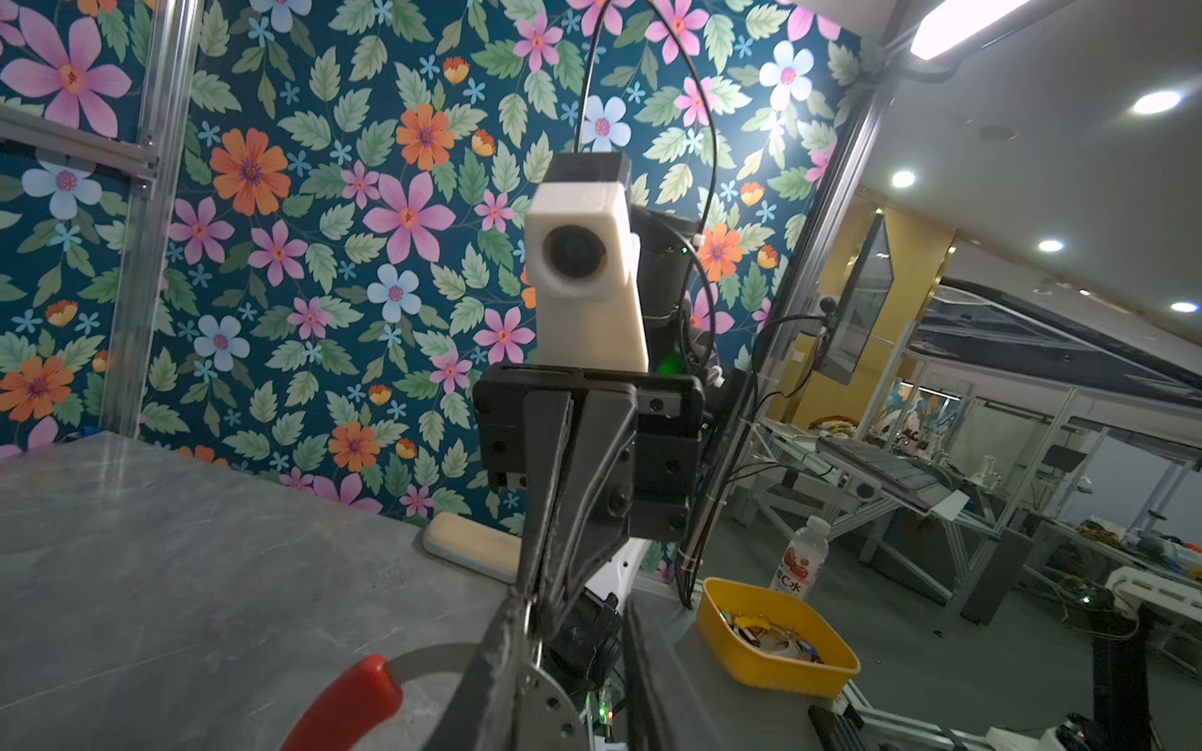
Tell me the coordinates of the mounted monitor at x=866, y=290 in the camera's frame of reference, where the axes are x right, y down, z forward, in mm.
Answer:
(431, -124, 624)
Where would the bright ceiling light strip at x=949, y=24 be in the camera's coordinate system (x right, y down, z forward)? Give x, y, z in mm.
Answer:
(458, -407, 515)
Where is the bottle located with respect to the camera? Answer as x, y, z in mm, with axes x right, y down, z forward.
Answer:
(450, 309, 816)
